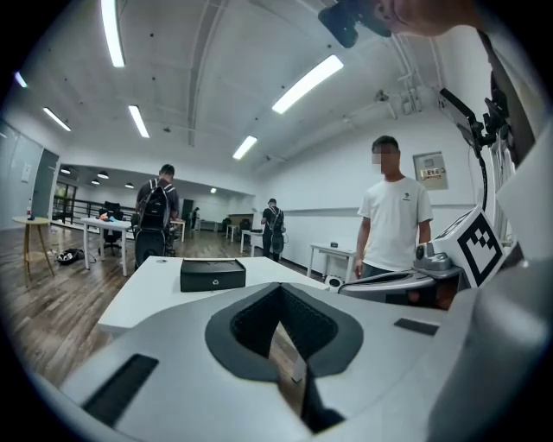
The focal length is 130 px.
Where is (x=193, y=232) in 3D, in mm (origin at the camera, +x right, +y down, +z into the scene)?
(-3723, 601, 5166)

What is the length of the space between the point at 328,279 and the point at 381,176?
6.128 feet

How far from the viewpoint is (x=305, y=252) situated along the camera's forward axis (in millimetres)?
2981

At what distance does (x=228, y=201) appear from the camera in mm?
5909

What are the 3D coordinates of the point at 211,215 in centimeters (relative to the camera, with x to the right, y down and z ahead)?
(-306.3, -16.7, 557.1)

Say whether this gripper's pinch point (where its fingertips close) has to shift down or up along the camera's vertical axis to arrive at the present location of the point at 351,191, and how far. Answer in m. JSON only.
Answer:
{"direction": "up", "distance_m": 0.557}

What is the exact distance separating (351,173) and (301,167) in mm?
1389

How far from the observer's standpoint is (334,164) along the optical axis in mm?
2455

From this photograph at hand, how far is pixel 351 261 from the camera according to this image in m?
1.60

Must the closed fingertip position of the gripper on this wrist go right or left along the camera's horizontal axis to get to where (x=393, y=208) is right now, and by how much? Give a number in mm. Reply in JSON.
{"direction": "right", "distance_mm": 608}

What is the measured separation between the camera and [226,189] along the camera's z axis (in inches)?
170.69

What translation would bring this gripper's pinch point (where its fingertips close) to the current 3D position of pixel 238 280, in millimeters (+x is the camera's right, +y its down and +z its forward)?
(-162, 188, 359)

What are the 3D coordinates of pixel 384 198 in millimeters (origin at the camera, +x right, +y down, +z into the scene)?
(596, -119, 619)

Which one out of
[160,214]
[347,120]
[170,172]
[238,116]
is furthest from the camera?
[238,116]

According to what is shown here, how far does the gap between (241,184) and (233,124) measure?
2140mm

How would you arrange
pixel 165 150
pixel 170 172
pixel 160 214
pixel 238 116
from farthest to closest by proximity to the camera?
pixel 165 150 → pixel 238 116 → pixel 170 172 → pixel 160 214

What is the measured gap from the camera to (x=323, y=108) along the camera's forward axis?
195.9 centimetres

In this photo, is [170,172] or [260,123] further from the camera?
[260,123]

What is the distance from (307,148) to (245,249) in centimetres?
363.8

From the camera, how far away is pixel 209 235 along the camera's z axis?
216.68 inches

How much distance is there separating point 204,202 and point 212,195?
1.542 ft

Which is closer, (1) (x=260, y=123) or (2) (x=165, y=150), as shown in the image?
(1) (x=260, y=123)

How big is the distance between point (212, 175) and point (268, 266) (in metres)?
4.25

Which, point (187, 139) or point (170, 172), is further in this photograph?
point (187, 139)

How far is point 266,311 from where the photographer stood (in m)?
0.08

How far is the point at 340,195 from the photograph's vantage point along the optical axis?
2329 millimetres

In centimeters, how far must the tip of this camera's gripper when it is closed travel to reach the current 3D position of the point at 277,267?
73.5
